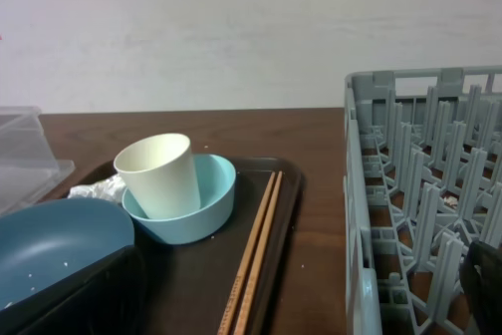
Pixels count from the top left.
Which way — right or left — should the gripper move to line up with the black tray at (191,269)?
Options: right | left
left
Would a rightward motion of the gripper carry it toward the cup?
Options: Yes | No
No
Compared with the black tray at (191,269), is the cup down or up in the picture?
Options: up | down
up
